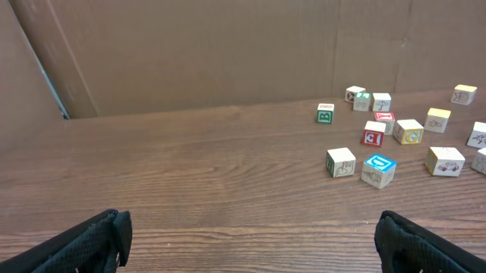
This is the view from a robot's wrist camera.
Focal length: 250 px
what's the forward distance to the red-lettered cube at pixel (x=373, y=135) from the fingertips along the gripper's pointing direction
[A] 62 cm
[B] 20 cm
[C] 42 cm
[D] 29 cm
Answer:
D
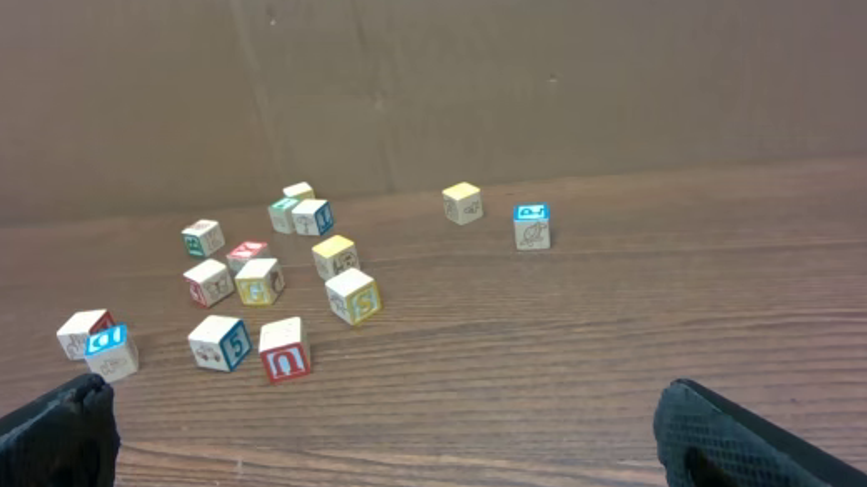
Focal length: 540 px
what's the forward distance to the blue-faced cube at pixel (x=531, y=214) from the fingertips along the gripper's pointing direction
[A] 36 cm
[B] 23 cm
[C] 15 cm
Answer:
A
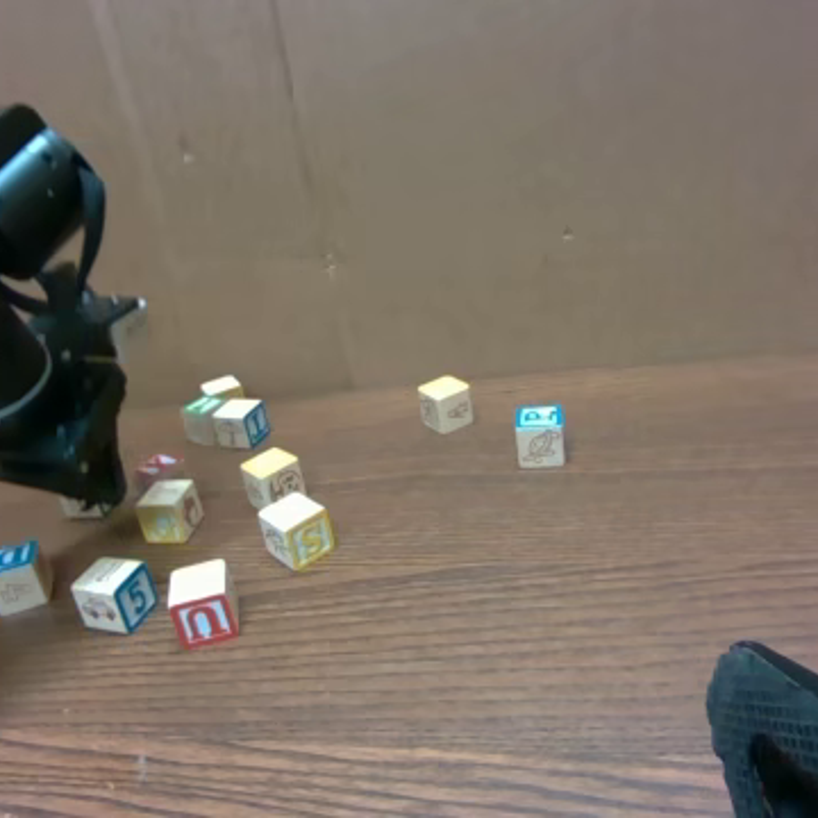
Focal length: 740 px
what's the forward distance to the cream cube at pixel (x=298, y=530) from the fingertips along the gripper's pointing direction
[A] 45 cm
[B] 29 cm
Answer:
B
